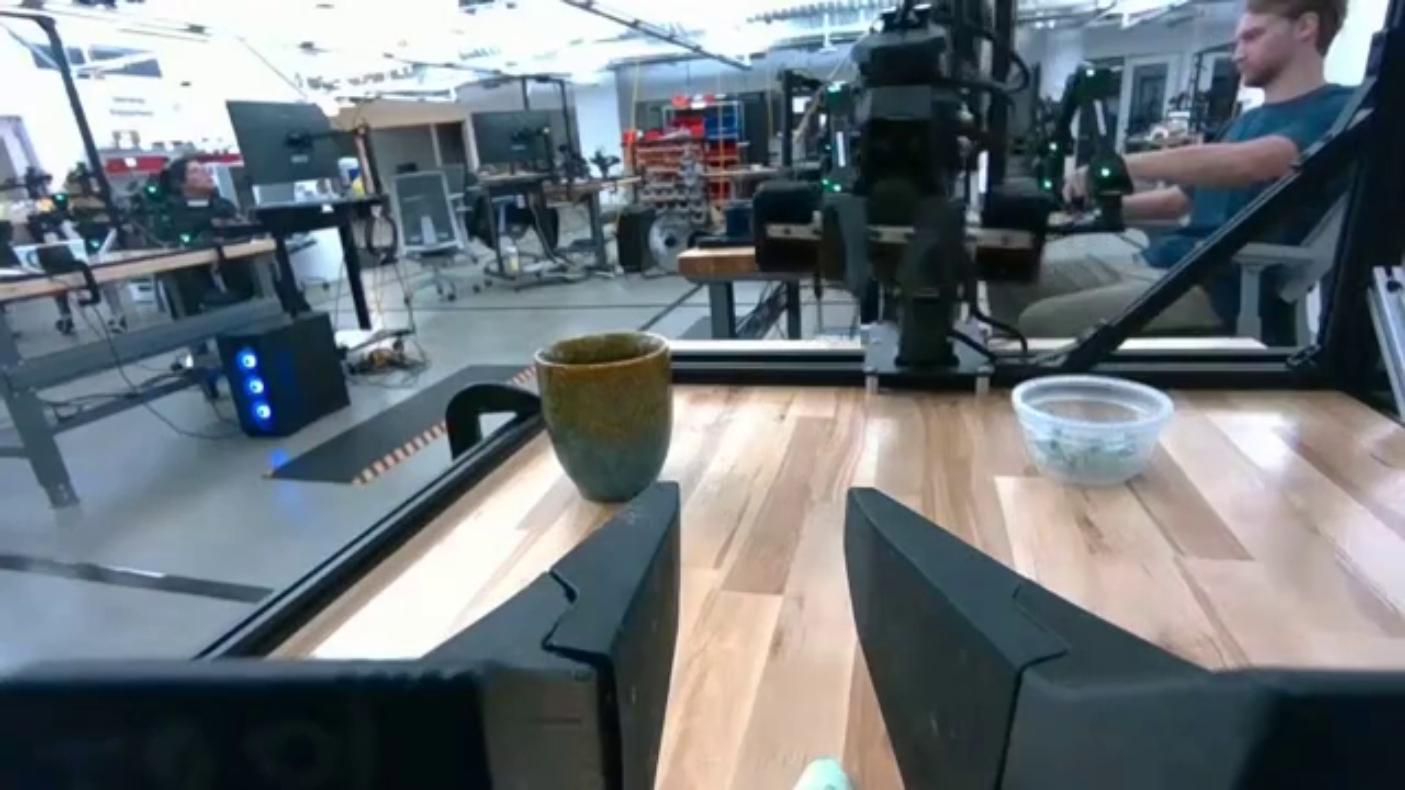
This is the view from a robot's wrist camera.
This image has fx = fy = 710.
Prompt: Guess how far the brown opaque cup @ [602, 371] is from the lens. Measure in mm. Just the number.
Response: 499

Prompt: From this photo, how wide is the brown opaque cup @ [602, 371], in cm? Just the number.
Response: 9.1

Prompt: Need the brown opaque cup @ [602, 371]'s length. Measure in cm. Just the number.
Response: 13.1

